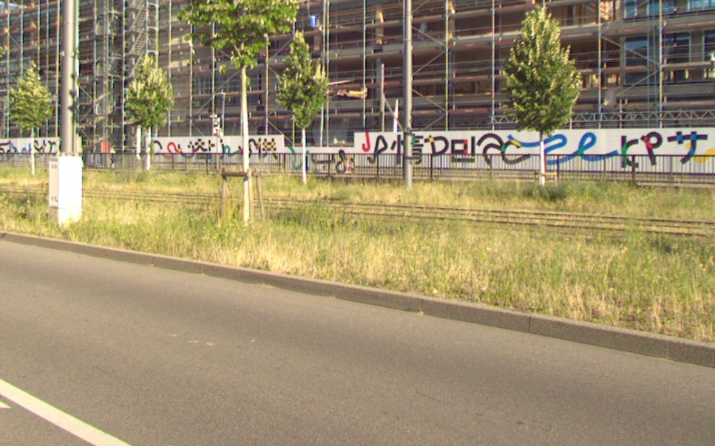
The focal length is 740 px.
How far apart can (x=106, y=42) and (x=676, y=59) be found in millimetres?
45045

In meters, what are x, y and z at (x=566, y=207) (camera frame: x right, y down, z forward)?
(5.62, -0.47, 21.00)

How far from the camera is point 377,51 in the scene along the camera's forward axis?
51495 millimetres

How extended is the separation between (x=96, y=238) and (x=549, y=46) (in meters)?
18.3

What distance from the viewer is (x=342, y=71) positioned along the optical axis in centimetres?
5826

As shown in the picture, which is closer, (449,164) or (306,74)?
(306,74)

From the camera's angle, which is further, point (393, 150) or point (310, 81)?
point (393, 150)

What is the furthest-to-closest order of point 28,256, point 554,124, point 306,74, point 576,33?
point 576,33, point 306,74, point 554,124, point 28,256

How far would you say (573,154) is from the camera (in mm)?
38079

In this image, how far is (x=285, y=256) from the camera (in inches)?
334

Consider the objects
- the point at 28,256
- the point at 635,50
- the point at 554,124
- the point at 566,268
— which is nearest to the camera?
the point at 566,268

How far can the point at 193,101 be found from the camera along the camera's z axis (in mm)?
60621

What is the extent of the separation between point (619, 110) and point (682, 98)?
314cm

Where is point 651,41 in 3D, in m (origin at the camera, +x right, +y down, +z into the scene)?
(16.20, -9.84, 42.24)

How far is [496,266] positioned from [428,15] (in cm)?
4865

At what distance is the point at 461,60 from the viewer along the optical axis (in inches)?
2090

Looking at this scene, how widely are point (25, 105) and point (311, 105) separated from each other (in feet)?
66.3

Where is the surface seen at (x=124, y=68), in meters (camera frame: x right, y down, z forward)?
(-20.45, -13.11, 62.08)

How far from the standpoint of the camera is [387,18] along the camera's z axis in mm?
56142

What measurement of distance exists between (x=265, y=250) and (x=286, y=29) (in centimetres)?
451

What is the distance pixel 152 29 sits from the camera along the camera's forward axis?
210 feet

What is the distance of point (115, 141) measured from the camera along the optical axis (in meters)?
68.5

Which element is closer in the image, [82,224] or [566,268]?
[566,268]
